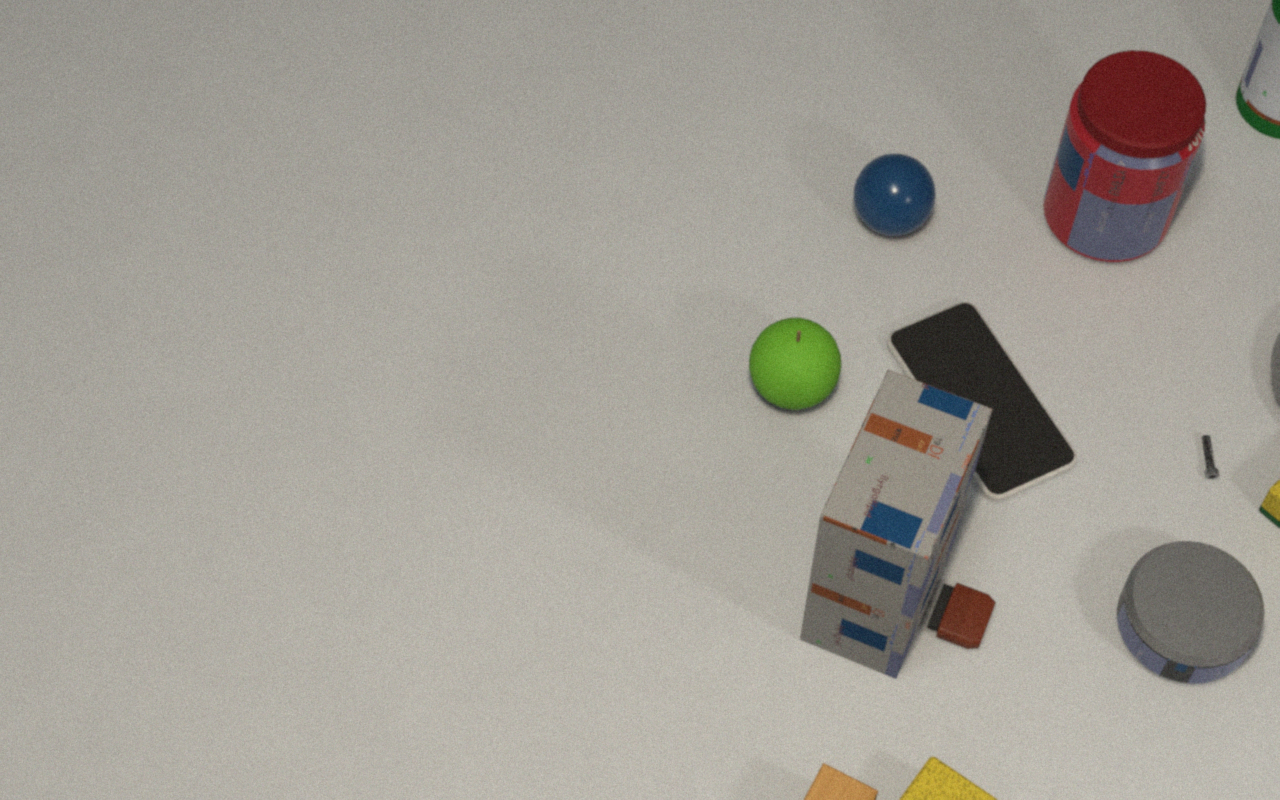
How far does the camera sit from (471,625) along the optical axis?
4.309 ft

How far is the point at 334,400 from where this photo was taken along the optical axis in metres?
1.40

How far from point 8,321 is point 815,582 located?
1.936 feet

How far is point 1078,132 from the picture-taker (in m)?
1.37

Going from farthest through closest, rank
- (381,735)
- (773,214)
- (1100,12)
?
1. (1100,12)
2. (773,214)
3. (381,735)

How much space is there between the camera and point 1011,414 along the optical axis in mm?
1384

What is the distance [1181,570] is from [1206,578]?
16mm

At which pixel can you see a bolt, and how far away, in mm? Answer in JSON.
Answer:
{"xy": [1209, 459], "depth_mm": 1368}

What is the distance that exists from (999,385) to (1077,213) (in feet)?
0.44

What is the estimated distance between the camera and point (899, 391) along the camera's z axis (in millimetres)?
1207

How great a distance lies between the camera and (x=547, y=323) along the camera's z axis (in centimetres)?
143.0

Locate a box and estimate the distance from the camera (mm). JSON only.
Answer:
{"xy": [891, 522], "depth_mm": 1164}

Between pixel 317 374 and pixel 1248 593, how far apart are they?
617 millimetres

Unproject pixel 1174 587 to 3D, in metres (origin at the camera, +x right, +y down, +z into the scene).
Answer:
(0.329, 0.115, 1.290)

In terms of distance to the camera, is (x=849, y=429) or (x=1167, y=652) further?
(x=849, y=429)

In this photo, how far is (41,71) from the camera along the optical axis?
5.058 ft

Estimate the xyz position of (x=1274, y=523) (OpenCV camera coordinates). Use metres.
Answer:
(0.408, 0.079, 1.350)

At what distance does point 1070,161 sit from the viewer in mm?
1398

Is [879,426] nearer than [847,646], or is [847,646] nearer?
[879,426]
